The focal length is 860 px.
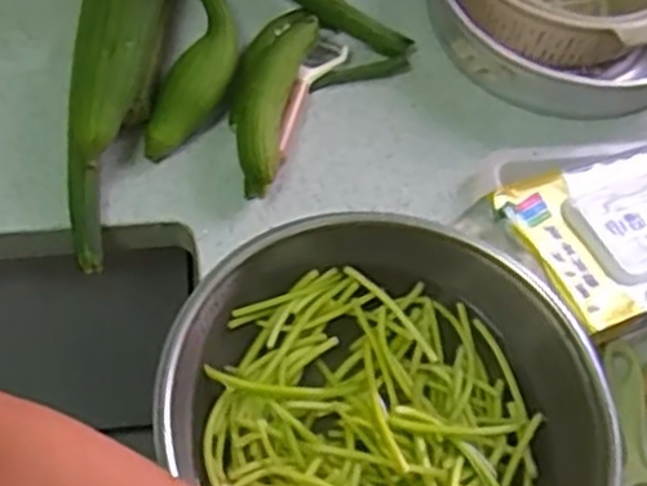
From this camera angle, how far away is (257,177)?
2.201 ft

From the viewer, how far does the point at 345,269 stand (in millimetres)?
594

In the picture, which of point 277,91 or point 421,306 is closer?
point 421,306

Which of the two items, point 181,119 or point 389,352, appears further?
point 181,119

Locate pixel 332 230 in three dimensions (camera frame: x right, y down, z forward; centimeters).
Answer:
(0.5, -0.9, 57.1)

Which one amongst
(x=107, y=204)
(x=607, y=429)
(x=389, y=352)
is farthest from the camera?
(x=107, y=204)

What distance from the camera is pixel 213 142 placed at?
0.733 m

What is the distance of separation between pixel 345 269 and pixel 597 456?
0.185 m

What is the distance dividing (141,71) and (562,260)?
14.00 inches

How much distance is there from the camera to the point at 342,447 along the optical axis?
1.791 ft

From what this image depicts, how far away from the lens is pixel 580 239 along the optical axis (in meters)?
0.613

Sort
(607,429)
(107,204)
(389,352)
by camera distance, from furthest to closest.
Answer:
1. (107,204)
2. (389,352)
3. (607,429)

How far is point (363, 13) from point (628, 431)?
1.354ft

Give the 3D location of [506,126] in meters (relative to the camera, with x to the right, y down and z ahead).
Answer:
(0.155, -0.102, 0.757)

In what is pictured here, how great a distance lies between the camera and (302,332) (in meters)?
0.578

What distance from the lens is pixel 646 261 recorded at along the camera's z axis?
60.6cm

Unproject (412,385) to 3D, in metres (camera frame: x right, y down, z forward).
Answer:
(0.056, 0.091, 0.581)

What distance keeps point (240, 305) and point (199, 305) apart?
0.167 feet

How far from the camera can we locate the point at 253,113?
0.686 meters

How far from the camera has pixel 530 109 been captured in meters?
0.761

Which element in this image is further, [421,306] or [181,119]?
[181,119]

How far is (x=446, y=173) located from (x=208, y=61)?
0.220 meters

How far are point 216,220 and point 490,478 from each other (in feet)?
0.933
